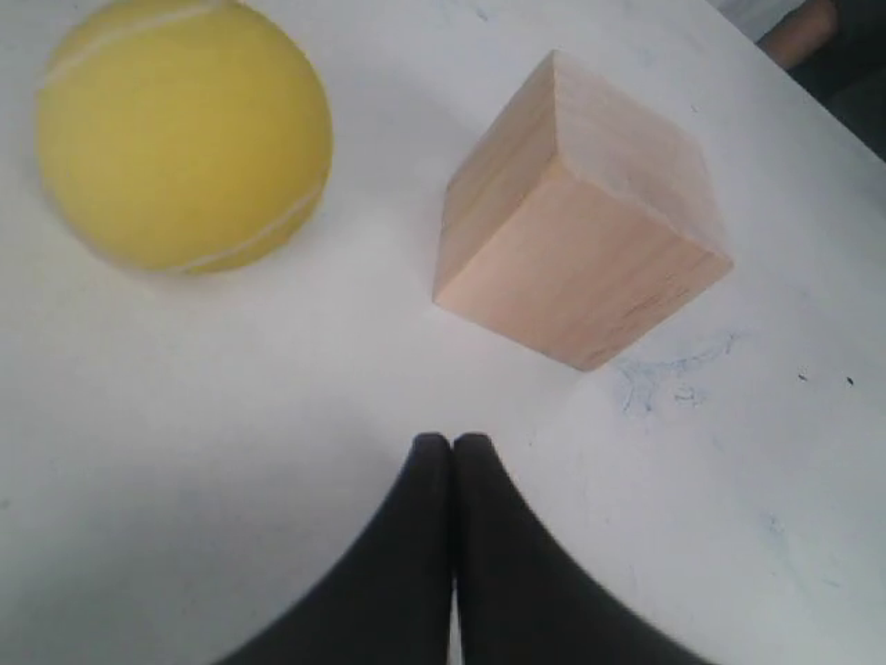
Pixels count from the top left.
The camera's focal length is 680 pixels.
In terms of width, is the wooden cube at pixel <583, 229> larger than 30 mm? Answer in JSON.

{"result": true}

Give the horizontal direction the wooden cube at pixel <583, 229> has to move in to be centred in the image. Answer in JSON.

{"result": "left"}

Using the wrist camera's axes, express the position of the wooden cube at pixel <583, 229> relative to the yellow tennis ball at pixel <186, 125> as left/right, up/down and forward/back distances. Use millimetres. Count left and down and forward as positive. Answer in JSON.

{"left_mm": -86, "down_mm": 16, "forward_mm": 41}

